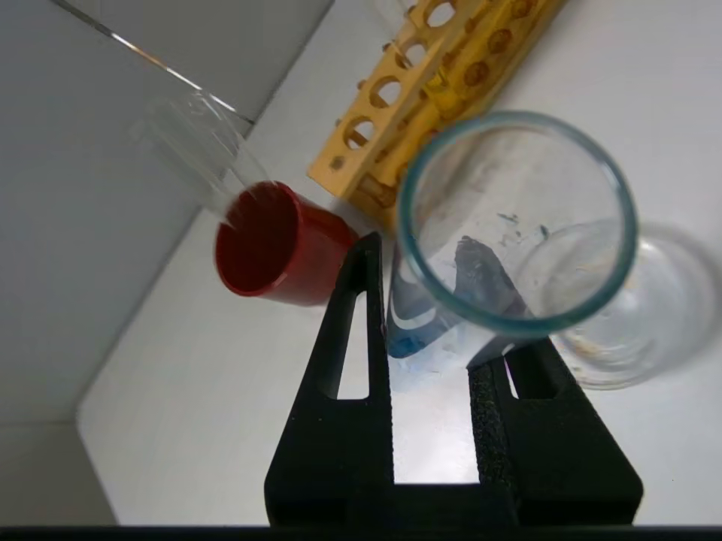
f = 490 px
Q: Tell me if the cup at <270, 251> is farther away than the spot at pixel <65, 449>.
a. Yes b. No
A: b.
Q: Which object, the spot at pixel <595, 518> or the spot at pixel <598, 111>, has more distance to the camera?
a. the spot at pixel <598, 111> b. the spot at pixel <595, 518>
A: a.
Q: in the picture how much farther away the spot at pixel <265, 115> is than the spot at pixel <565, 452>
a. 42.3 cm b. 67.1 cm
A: a.
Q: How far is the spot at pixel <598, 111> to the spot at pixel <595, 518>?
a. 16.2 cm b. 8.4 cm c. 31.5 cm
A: c.
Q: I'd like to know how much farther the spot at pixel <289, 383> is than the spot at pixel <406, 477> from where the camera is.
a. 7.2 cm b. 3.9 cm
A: a.
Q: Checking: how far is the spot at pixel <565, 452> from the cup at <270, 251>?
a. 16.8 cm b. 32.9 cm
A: b.
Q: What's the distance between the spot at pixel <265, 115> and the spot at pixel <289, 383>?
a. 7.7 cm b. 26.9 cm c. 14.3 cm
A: b.
